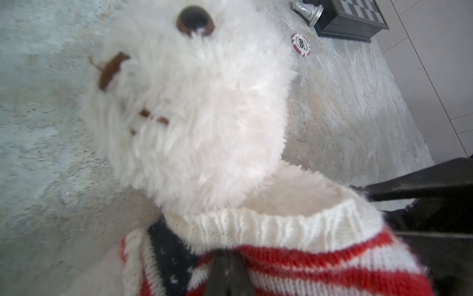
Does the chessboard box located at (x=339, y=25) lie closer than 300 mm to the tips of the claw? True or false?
false
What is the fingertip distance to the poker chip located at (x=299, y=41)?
~317 mm
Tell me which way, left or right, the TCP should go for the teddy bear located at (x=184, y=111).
left
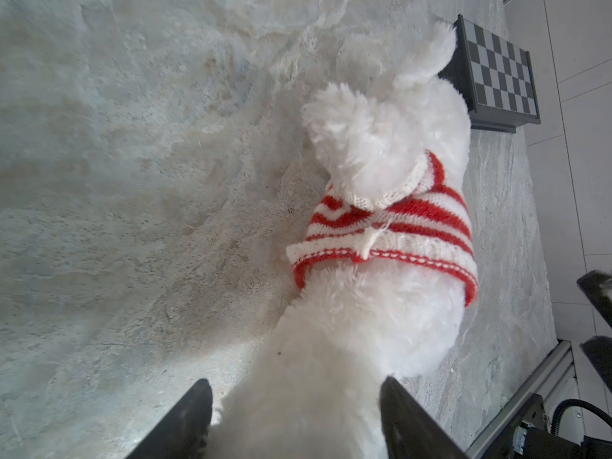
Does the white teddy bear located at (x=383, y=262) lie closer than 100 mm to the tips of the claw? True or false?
true
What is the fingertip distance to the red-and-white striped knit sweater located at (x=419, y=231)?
~89 mm
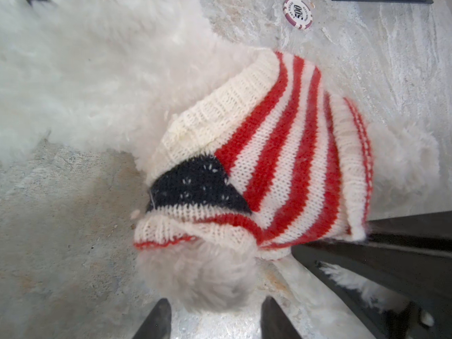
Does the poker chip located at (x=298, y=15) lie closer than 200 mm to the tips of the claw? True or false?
false
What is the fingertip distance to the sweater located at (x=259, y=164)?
~61 mm
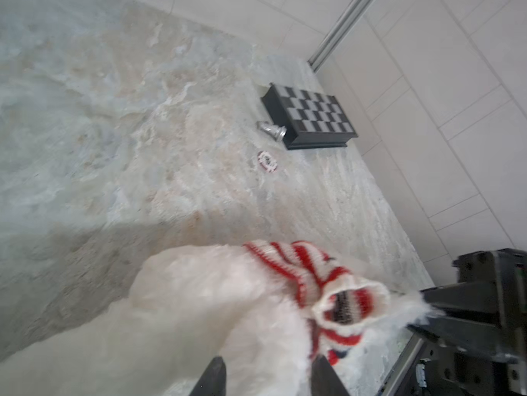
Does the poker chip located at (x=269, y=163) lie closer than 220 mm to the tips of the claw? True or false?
false
